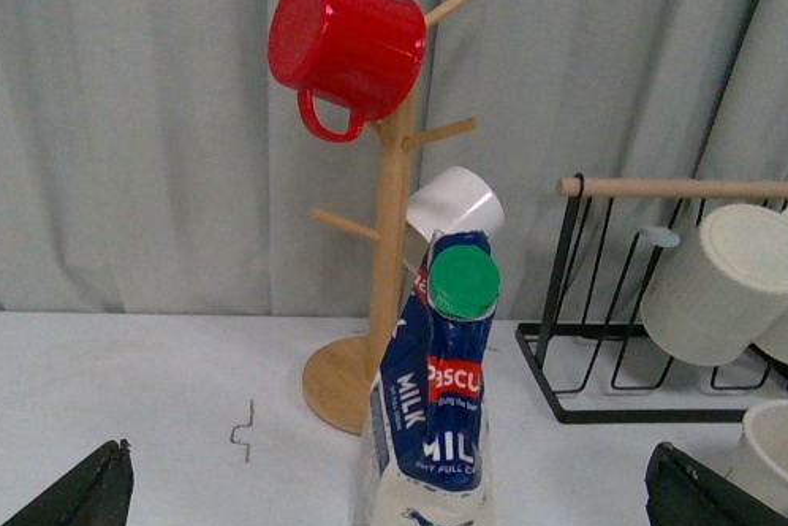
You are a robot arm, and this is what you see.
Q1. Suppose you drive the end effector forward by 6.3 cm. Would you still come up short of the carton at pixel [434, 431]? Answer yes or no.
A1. yes

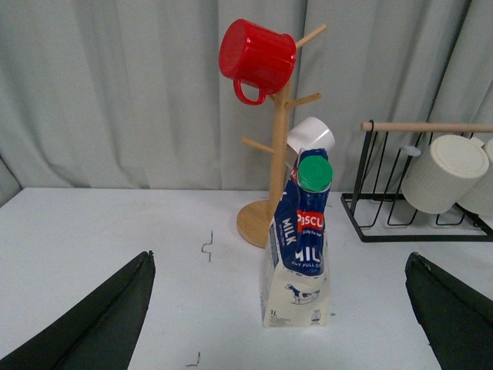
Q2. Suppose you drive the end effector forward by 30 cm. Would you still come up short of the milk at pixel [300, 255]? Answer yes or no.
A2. no

